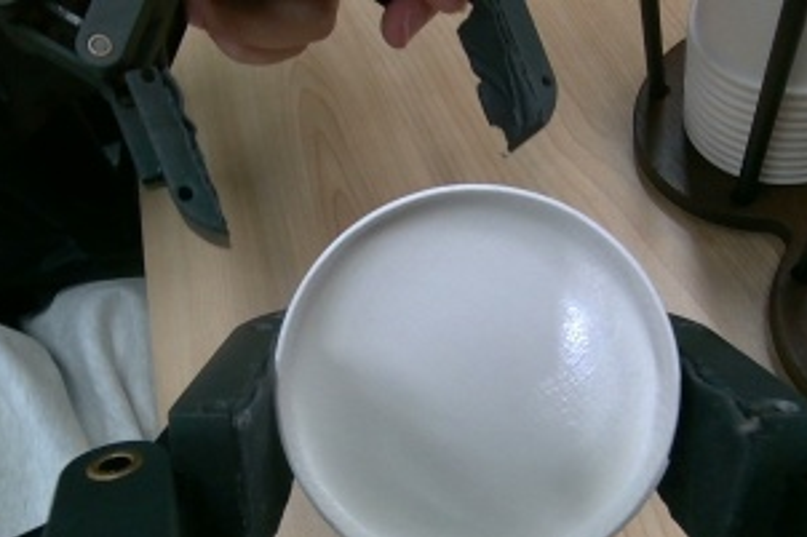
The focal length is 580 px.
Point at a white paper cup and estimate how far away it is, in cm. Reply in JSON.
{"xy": [476, 362], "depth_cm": 8.5}
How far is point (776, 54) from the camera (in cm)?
15.9
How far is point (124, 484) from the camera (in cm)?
6.4
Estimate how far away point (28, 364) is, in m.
0.296
